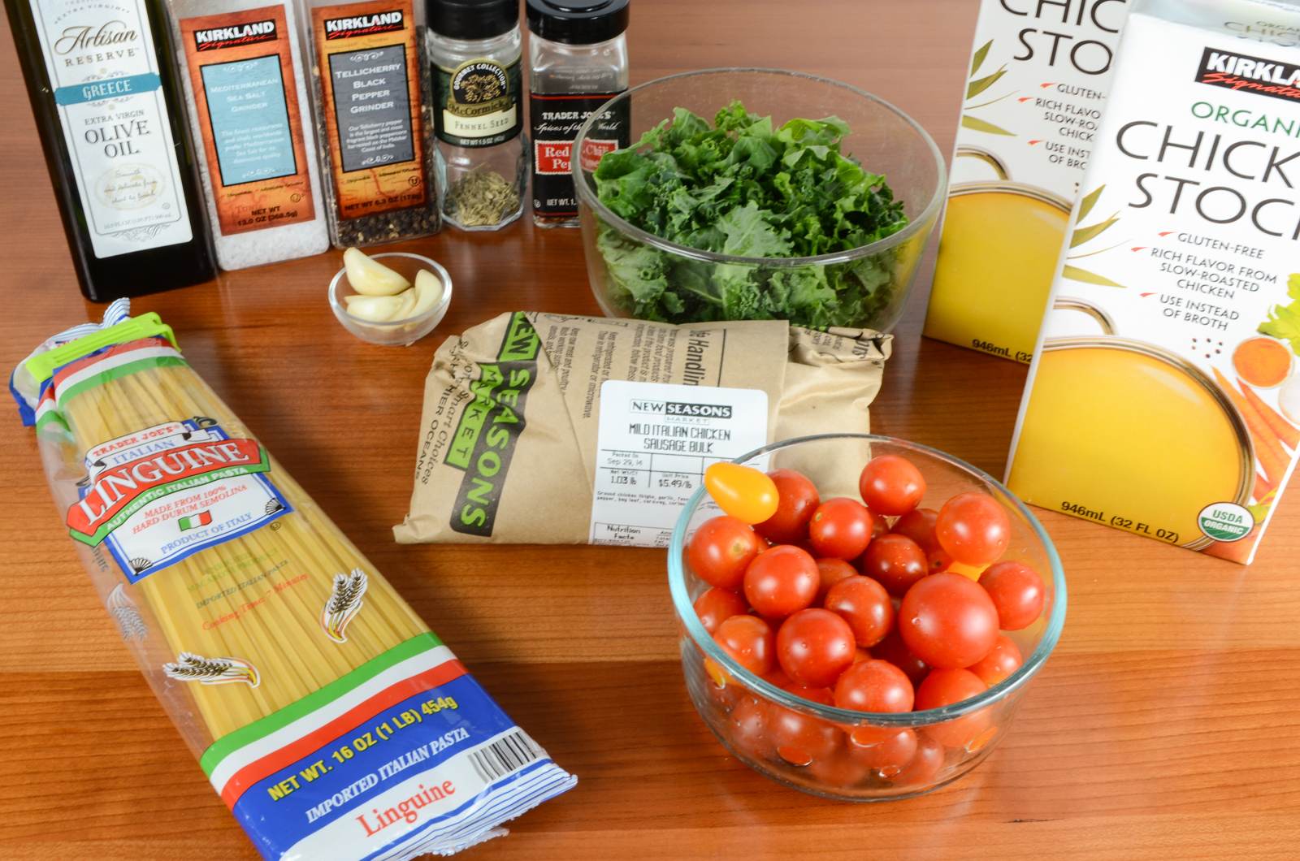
- Edge to edge, how wide is the glass bowl of cherry tomatoes at (860,614)? Round it.
- 0.15 m
- Could a parallel gripper set to 0.05 m close around the red cherry tomato at (948,620)? Write 1 for yes and 0 for no.
- 1
- Work out how long the brown paper wrapped package at (552,410) is. Round it.
- 0.21 m
- What distance is the glass bowl of kale at (754,199) from the camera at? Round it.
- 0.89 m
